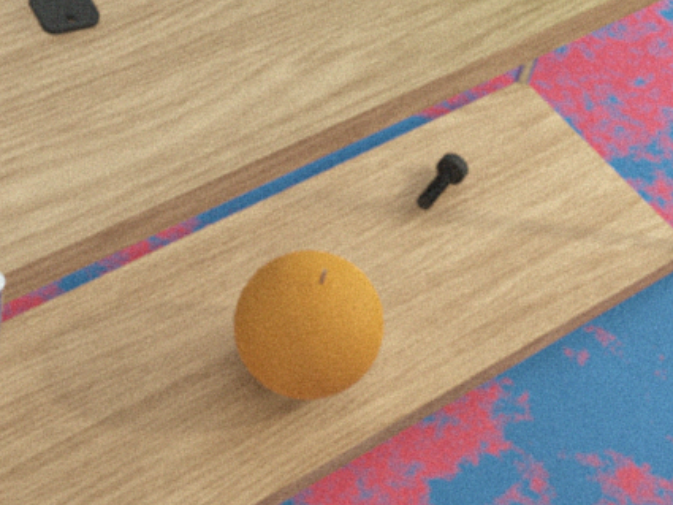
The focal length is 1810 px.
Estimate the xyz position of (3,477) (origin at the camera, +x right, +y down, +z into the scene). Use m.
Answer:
(-0.164, 0.111, 0.912)

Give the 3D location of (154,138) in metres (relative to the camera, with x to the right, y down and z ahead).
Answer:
(-0.067, -0.042, 0.670)

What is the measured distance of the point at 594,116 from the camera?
1177 mm

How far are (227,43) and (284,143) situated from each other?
5.4 cm

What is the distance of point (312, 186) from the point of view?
1.07 m

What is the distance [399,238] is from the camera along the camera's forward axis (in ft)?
3.47

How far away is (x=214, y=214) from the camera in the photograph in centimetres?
106.5

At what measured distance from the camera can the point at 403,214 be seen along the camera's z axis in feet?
3.51

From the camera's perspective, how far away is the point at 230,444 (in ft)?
3.11

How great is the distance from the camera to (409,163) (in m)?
1.09

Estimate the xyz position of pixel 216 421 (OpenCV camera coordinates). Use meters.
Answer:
(-0.063, 0.088, 0.954)

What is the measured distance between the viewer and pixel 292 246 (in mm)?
1038

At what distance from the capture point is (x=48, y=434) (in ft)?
3.06
